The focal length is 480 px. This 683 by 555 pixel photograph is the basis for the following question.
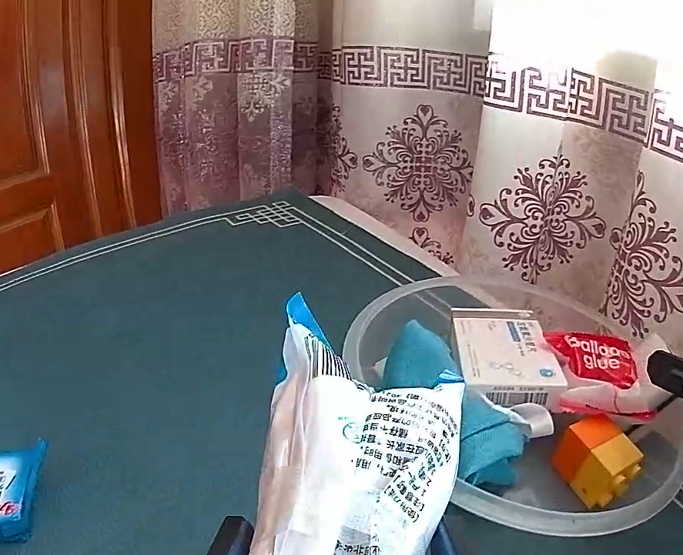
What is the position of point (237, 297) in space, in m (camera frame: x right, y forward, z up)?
(-0.085, 0.386, -0.015)

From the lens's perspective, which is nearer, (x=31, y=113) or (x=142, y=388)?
(x=142, y=388)

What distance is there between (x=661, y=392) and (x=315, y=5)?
2.018 ft

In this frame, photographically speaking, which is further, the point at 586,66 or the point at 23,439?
the point at 586,66

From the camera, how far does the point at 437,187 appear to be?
0.57m

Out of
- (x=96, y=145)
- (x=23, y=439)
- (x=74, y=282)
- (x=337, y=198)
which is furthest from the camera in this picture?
(x=96, y=145)

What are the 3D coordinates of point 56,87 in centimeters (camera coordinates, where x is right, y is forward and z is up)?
(-55.2, 77.8, 42.1)

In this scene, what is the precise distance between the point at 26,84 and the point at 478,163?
2.815 ft

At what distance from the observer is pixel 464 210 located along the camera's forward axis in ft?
1.85

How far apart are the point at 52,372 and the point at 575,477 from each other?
0.35 meters

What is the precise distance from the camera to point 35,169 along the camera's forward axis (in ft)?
2.66

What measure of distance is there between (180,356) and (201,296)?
0.08m

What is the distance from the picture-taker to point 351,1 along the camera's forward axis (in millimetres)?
483

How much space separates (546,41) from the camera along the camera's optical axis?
0.33m

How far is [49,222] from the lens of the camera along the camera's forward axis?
0.86m

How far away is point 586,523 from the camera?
16.9 cm

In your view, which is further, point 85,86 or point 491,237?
point 85,86

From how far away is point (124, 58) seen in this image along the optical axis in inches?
32.91

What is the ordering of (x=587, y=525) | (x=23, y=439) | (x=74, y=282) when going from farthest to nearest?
(x=74, y=282) > (x=23, y=439) > (x=587, y=525)

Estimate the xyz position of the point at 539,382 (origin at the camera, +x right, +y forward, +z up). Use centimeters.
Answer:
(11.2, 24.7, -5.5)

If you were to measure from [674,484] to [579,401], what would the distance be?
73 mm

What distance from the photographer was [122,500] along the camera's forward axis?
0.21 meters

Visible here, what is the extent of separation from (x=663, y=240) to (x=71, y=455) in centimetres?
41.8
